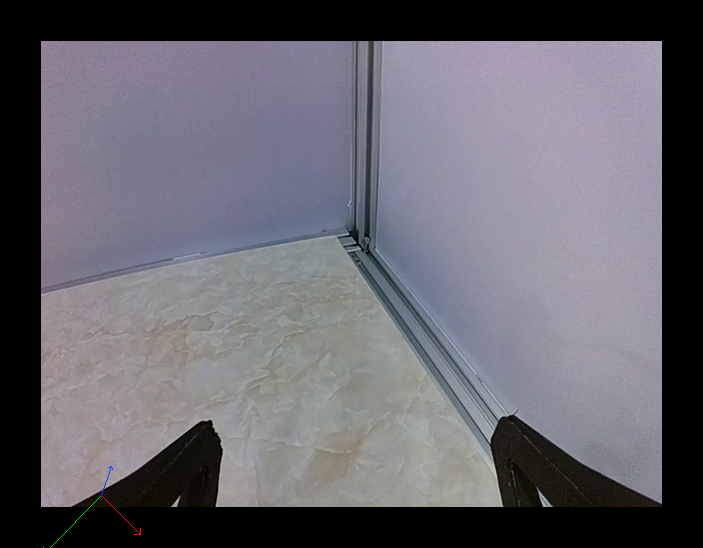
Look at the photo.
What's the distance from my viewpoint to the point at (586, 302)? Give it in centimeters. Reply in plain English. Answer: The camera is 17.4 cm from the point at (586, 302).
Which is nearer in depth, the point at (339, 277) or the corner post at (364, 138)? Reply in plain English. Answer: The point at (339, 277) is the nearer one.
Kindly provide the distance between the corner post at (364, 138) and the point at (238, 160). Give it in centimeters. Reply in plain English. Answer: It comes to 17.6 cm.
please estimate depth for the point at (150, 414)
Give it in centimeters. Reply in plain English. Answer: I'd say 21.4 cm.
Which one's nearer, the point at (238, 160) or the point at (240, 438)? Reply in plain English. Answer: That's the point at (240, 438).
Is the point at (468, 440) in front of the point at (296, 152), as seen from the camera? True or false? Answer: true
